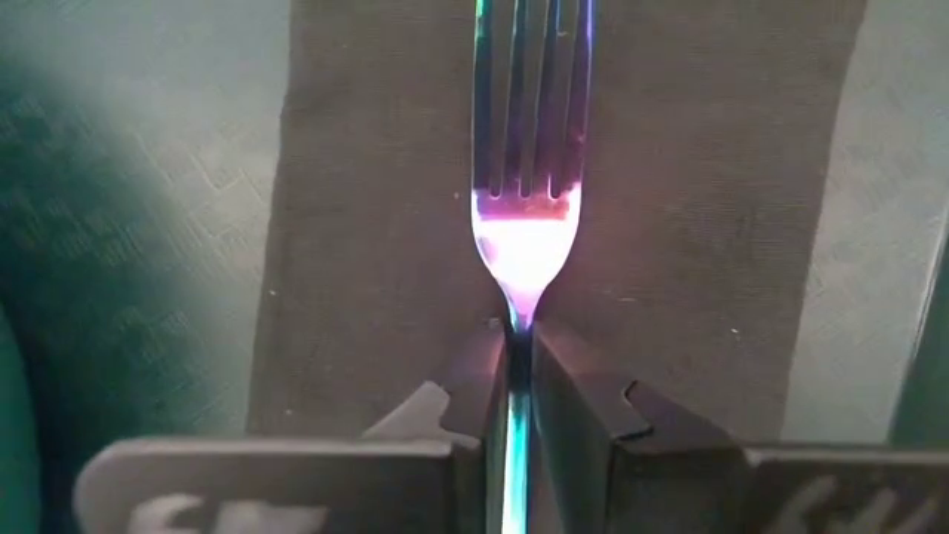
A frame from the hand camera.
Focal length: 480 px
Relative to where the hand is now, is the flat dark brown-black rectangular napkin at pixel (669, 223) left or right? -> right
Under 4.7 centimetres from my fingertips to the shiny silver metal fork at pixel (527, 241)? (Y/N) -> Y
